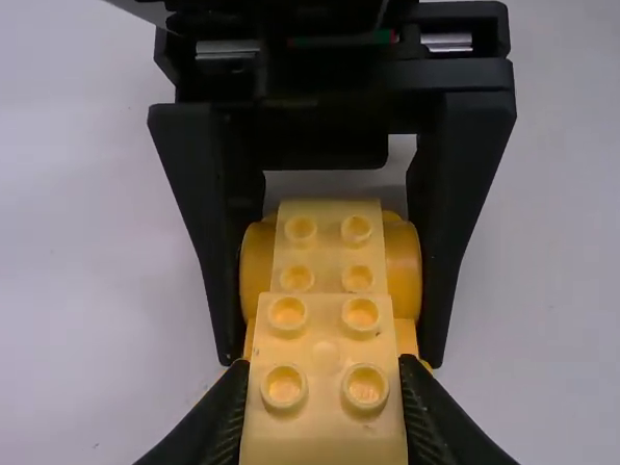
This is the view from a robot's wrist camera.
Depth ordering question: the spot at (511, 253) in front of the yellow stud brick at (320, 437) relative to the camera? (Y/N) N
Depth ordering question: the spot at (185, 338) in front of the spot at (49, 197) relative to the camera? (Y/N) Y
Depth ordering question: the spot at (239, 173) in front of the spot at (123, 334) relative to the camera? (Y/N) Y
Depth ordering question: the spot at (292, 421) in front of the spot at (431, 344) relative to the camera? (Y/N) Y
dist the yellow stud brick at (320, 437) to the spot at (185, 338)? I'd say 0.084 m.
